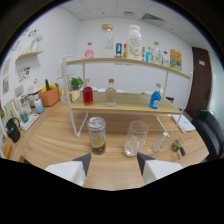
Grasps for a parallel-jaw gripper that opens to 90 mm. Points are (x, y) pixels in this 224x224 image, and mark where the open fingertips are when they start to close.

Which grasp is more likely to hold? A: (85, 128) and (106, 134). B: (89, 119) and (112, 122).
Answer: A

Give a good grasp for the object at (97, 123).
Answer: [[85, 130], [108, 128]]

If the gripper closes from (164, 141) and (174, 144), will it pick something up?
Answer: No

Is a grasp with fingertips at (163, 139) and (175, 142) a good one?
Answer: No

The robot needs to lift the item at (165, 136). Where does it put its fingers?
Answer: [[154, 138], [169, 141]]

